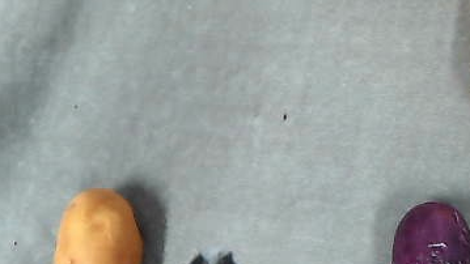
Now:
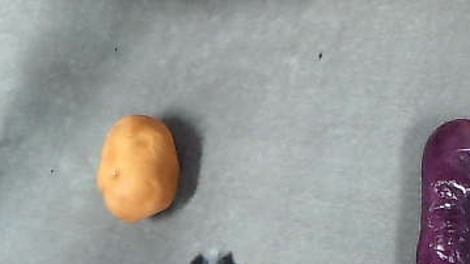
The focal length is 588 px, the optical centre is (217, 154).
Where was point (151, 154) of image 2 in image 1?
[107, 239]
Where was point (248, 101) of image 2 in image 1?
[211, 168]
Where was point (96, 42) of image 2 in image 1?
[55, 99]
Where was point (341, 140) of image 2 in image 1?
[309, 215]
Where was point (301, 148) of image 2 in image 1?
[268, 223]
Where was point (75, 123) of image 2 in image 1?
[37, 189]
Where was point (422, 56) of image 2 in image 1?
[392, 120]
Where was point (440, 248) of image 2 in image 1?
out of view
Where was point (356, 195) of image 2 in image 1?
out of view
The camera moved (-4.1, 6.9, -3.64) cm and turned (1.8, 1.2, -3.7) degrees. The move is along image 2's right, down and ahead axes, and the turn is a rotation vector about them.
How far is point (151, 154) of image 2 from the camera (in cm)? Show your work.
Match in image 1: (107, 239)
Lens distortion: small
Without the rotation = (107, 239) rotated by (-1.8, -1.2, 3.7) degrees = (88, 251)
Parallax in y = 251 - 154 = 97 px
Pixels from centre = 251 - 154 = 97 px
Depth = (focal length * move down - pixels from centre * move ahead) / parallax = (588 * 6.9 - 97 * (-3.64)) / 97 = (4057.2 - (-353.08)) / 97 = 4410.28 / 97 = 45.5 cm
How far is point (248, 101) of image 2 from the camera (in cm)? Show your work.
Match in image 1: (211, 168)
Lens distortion: small
Without the rotation = (211, 168) rotated by (-1.8, -1.2, 3.7) degrees = (197, 186)
Parallax in y = 186 - 101 = 85 px
Pixels from centre = 186 - 154 = 32 px
Depth = (focal length * move down - pixels from centre * move ahead) / parallax = (588 * 6.9 - 32 * (-3.64)) / 85 = (4057.2 - (-116.48)) / 85 = 4173.68 / 85 = 49.1 cm
